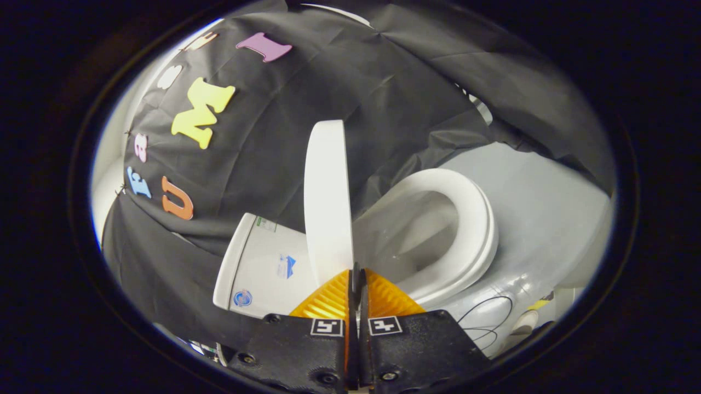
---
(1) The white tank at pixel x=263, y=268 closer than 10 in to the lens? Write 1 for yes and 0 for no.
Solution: 0
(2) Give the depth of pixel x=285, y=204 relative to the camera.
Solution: 38.9 in
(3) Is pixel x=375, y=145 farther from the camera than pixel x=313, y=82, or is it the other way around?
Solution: pixel x=375, y=145
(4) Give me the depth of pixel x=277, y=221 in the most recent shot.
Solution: 41.2 in
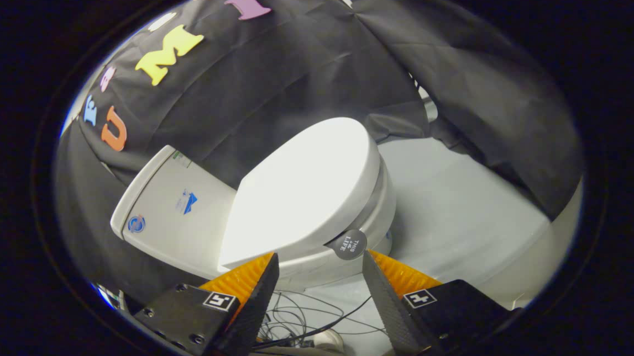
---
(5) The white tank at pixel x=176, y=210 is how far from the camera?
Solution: 14.8 in
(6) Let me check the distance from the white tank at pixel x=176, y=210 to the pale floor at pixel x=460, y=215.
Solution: 33.9 in
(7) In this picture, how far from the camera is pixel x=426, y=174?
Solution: 24.2 in
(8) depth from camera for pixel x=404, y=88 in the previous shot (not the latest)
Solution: 26.0 in
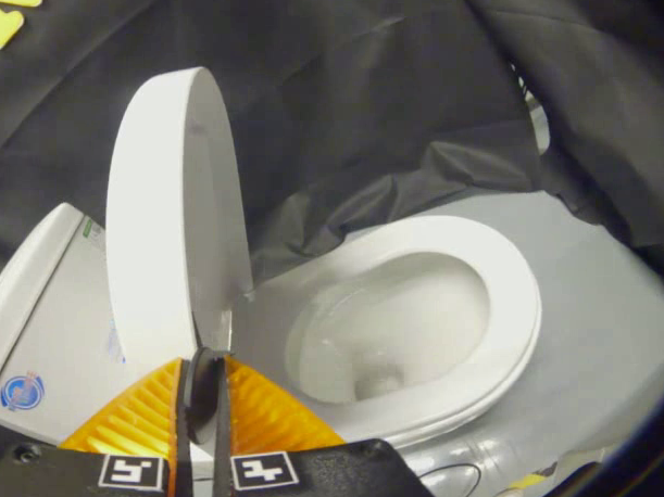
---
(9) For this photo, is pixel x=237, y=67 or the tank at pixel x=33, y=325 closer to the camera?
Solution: the tank at pixel x=33, y=325
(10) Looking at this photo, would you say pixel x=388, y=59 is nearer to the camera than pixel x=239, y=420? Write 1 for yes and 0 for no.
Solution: 0
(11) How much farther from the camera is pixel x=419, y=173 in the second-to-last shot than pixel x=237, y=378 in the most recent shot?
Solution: 20.4 in
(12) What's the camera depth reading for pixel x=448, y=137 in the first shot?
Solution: 31.4 in
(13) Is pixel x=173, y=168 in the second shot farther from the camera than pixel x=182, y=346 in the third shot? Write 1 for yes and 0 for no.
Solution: 1
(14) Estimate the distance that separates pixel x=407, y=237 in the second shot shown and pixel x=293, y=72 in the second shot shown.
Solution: 37.5 in
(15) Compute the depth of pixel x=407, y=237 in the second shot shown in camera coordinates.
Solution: 19.3 in
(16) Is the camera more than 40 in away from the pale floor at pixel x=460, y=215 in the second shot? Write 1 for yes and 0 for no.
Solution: 0
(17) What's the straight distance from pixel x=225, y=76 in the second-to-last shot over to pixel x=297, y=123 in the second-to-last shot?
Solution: 20.2 in
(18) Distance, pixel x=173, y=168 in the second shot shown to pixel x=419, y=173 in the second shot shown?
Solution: 35.4 in
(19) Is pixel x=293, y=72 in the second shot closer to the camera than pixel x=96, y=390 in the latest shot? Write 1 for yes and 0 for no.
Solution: 0
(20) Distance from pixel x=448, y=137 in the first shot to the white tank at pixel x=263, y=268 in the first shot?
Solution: 40.9 in
